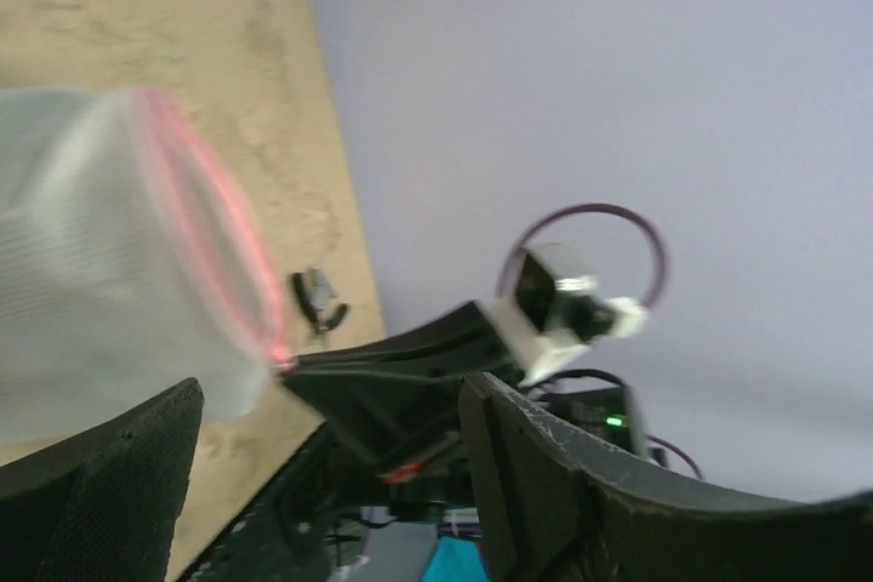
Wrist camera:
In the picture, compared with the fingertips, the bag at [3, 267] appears higher.
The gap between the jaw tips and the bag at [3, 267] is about 4.5 inches.
